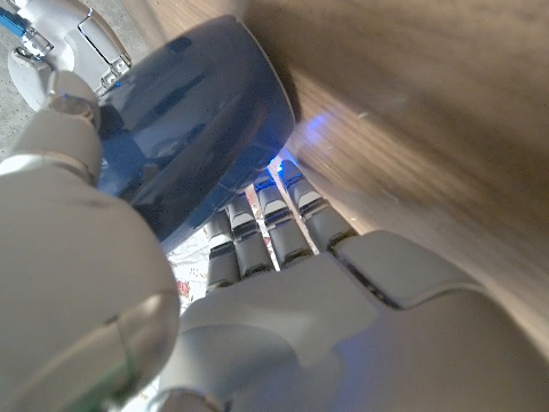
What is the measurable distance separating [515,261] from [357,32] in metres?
0.074

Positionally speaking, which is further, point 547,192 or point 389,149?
point 389,149

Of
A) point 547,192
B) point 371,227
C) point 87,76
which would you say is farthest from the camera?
point 87,76

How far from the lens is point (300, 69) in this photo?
112 mm

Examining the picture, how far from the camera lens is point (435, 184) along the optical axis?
8.7 centimetres

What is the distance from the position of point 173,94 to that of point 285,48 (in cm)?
5.3

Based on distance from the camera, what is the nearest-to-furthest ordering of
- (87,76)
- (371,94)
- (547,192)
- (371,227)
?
(547,192) → (371,94) → (371,227) → (87,76)

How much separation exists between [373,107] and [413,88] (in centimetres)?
1.7

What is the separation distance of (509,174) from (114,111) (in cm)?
11.9

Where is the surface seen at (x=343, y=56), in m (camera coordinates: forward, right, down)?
(0.088, 0.022, -0.045)

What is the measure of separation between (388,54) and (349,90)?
0.022m

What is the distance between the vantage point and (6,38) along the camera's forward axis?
0.536 m

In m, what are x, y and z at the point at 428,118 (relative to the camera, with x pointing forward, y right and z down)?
(0.075, 0.041, -0.022)

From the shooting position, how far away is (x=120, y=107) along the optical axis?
0.296ft

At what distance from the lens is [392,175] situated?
102mm

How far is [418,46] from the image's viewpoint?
6.5cm

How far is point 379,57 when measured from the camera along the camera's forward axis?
0.076m

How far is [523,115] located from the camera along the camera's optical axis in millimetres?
56

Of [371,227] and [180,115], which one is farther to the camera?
[371,227]

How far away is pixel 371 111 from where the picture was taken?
9.2 cm

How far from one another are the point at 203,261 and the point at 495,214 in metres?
0.621

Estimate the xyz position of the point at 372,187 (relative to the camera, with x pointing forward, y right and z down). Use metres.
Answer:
(0.120, 0.043, -0.008)

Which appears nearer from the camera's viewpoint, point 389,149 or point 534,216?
point 534,216
